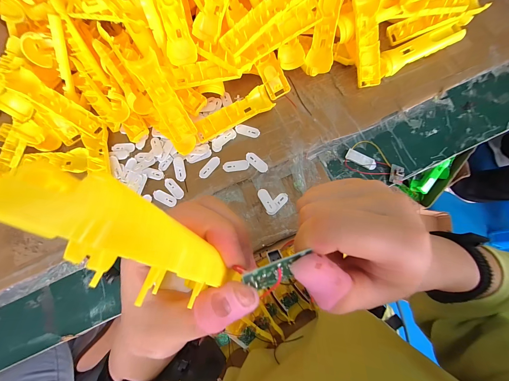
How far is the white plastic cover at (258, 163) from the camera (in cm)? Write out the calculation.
Opposite edges: (246, 153), (266, 171)
True size ~ 5.2 cm
Size in pixels = sqrt((266 - 246)**2 + (171 - 153)**2) = 27 px
Focal length ~ 220 px
Depth = focal length * true size / size in pixels = 220 * 5.2 / 27 = 42.4 cm
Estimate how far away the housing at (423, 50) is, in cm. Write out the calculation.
Opposite edges: (382, 67), (466, 31)
True size ~ 18.4 cm
Size in pixels = sqrt((466 - 382)**2 + (67 - 31)**2) = 91 px
Depth = focal length * true size / size in pixels = 220 * 18.4 / 91 = 44.5 cm
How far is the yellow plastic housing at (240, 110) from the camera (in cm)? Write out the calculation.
Opposite edges: (197, 132), (268, 96)
True size ~ 15.5 cm
Size in pixels = sqrt((268 - 197)**2 + (132 - 96)**2) = 80 px
Depth = focal length * true size / size in pixels = 220 * 15.5 / 80 = 42.6 cm
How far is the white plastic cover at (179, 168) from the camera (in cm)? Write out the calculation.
Opposite edges: (177, 155), (181, 181)
True size ~ 5.2 cm
Size in pixels = sqrt((181 - 177)**2 + (181 - 155)**2) = 26 px
Depth = focal length * true size / size in pixels = 220 * 5.2 / 26 = 44.0 cm
